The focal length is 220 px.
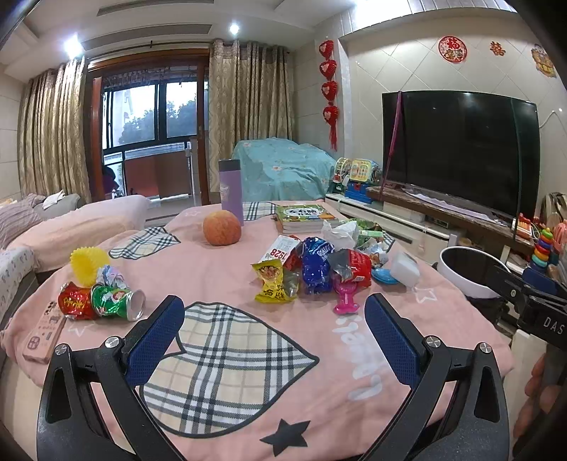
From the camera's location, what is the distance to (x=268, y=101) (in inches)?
94.56

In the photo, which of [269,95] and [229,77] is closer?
[229,77]

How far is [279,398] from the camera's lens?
0.170m

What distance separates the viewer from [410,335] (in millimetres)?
66

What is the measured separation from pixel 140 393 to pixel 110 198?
348.1cm

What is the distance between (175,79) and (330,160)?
2.995 m

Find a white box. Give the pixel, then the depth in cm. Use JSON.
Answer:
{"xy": [406, 268], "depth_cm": 30.4}

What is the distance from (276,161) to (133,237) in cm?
168.4

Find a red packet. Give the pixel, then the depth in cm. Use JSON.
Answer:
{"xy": [356, 268], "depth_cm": 29.9}

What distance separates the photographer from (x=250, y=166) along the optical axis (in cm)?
211.2

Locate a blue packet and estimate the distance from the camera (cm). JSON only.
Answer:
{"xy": [315, 264], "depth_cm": 33.3}

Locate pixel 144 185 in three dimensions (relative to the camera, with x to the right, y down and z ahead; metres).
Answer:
(-2.264, -0.835, 3.313)

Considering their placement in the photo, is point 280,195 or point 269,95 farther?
point 269,95

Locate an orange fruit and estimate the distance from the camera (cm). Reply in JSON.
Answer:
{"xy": [222, 229], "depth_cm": 49.6}

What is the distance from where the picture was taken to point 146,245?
0.487 m

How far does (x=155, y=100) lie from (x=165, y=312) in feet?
13.935

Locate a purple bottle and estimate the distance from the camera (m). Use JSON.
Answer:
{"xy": [230, 192], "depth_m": 0.588}

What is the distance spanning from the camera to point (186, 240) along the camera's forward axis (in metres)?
0.532

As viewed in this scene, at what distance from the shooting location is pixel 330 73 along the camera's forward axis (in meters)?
1.709

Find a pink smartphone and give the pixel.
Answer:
[43, 335]

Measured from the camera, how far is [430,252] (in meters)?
1.063

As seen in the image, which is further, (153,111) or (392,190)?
(153,111)

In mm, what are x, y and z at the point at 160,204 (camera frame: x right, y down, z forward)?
(-1937, -496, 3415)
